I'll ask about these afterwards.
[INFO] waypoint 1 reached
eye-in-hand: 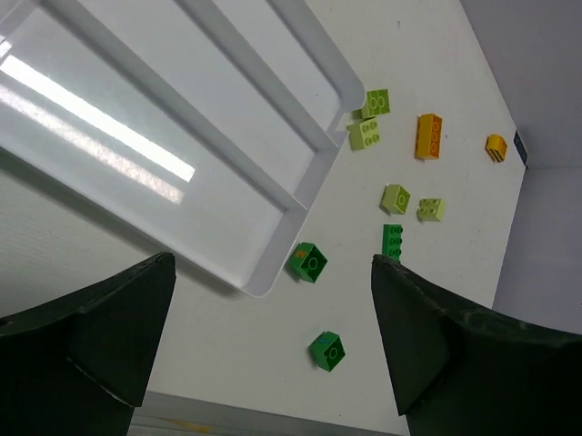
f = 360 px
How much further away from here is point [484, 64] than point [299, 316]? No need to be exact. 269 mm farther.
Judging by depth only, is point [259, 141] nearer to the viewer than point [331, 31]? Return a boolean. True
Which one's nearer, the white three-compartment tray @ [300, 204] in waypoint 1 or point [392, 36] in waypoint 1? The white three-compartment tray @ [300, 204] in waypoint 1 is nearer.
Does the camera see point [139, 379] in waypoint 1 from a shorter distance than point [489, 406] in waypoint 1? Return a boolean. False
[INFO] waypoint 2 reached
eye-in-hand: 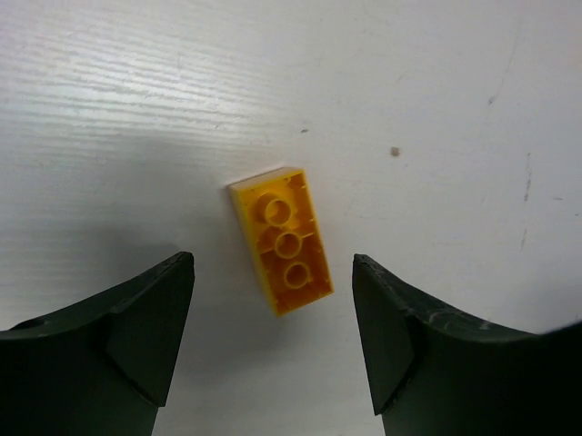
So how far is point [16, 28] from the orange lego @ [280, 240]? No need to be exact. roughly 132 mm
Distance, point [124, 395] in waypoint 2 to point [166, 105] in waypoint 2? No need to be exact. Estimated: 117 mm.
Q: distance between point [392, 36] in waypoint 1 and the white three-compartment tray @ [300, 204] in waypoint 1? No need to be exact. Just about 301 mm.
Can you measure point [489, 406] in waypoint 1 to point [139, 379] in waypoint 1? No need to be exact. Estimated: 100 mm.
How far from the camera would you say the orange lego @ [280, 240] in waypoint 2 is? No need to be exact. It's 165 mm away.
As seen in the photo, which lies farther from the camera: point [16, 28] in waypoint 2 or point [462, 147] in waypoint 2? It would be point [462, 147] in waypoint 2.
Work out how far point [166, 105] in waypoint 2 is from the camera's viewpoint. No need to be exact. Looks like 156 mm.
